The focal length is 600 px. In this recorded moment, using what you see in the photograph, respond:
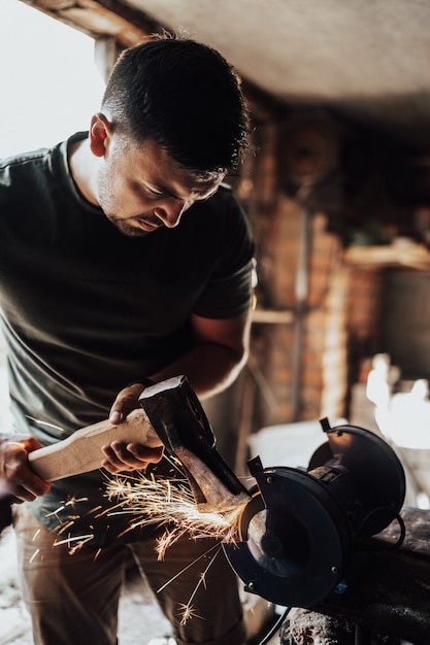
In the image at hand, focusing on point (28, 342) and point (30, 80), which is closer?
point (28, 342)

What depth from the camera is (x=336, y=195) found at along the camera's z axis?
442 cm

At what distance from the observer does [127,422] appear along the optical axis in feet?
3.87

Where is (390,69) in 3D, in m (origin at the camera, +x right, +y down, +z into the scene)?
(1.00, -1.44, 3.40)

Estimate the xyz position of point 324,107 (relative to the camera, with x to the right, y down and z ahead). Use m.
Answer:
(0.77, -1.51, 4.21)

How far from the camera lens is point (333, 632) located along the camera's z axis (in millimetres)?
1222

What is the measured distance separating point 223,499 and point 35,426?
67cm

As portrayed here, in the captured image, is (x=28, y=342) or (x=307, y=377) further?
(x=307, y=377)

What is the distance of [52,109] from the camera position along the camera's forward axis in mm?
2299

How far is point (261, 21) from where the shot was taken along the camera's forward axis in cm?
284

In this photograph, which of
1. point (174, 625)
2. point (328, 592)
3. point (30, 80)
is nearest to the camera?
point (328, 592)

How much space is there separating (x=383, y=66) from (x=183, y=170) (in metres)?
2.70

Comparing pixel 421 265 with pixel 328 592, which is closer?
pixel 328 592

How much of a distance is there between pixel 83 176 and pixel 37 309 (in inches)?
12.4

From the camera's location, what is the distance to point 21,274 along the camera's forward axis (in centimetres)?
133

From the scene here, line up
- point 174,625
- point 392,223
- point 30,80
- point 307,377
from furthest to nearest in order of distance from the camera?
point 392,223
point 307,377
point 30,80
point 174,625

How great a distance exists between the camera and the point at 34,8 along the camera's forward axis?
2279 millimetres

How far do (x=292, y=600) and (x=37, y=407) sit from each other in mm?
768

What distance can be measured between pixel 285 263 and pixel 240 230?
2.88m

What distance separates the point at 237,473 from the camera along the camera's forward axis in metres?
4.07

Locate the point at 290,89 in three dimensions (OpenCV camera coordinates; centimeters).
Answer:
(49, -152, 389)

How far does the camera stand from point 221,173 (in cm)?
119

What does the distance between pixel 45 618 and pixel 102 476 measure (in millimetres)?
350
